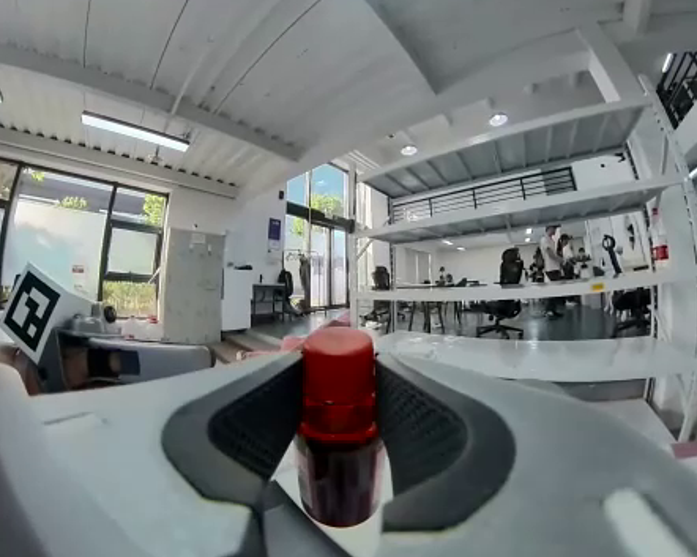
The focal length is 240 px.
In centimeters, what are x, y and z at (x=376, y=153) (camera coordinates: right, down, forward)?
(88.1, -382.6, 670.6)

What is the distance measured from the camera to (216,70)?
1414 millimetres

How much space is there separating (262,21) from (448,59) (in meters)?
1.524

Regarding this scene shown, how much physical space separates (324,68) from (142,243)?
3.874 m

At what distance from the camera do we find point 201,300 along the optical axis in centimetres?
336.8

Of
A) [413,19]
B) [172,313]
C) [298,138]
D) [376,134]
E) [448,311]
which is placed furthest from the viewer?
[448,311]

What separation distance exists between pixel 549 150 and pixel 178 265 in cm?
432.5

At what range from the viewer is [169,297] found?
2994 mm

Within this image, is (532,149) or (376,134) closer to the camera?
(532,149)

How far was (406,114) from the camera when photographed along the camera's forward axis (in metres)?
1.935

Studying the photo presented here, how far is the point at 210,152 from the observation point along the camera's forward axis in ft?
9.156

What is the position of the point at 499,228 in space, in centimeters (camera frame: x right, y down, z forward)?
(105.8, -32.2, 149.3)

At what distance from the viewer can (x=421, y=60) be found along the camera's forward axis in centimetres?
145.1

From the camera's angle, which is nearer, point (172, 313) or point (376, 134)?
point (376, 134)

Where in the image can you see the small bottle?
(338, 464)

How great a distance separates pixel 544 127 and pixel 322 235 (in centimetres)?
544.5

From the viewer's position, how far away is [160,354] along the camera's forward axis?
0.532 ft

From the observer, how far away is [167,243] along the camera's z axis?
2949 millimetres
